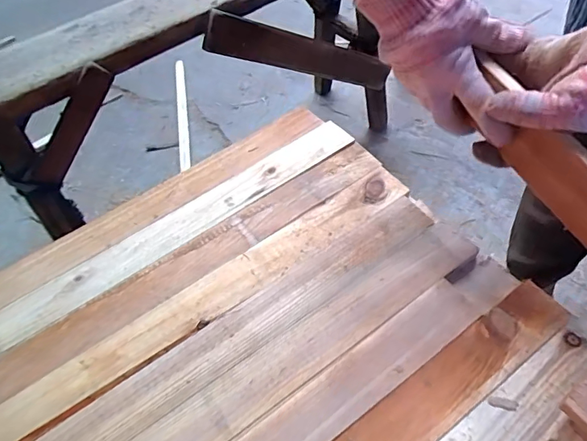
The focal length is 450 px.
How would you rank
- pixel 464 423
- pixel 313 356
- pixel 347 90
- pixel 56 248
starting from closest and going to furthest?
pixel 464 423 → pixel 313 356 → pixel 56 248 → pixel 347 90

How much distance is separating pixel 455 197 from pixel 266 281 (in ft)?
2.242

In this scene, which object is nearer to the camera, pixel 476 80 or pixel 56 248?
pixel 476 80

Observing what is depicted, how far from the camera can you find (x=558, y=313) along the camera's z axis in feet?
1.420

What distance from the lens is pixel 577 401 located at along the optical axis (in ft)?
1.200

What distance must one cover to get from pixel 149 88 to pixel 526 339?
1263 mm

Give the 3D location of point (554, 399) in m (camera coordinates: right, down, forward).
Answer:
(0.223, 0.152, 0.392)

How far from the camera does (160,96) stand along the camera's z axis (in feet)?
4.406

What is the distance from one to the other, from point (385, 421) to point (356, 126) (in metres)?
0.953

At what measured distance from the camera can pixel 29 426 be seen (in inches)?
16.15

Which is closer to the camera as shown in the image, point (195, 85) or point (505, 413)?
point (505, 413)

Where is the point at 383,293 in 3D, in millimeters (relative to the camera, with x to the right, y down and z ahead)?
(90, 74, 460)

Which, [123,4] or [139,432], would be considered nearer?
[139,432]

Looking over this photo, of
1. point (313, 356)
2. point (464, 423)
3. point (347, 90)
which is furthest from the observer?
point (347, 90)

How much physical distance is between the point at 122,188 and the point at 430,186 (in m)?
0.755

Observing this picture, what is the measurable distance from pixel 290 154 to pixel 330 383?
29.5 cm

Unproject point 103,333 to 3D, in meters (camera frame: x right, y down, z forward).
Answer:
(-0.193, 0.114, 0.459)

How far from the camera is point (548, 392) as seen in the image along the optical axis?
0.395 metres

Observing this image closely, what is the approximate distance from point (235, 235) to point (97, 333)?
6.93 inches

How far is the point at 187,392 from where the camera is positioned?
1.368 feet

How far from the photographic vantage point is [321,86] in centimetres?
129.6

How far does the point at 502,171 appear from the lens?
40.85 inches

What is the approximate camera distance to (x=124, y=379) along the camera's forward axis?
1.410 ft
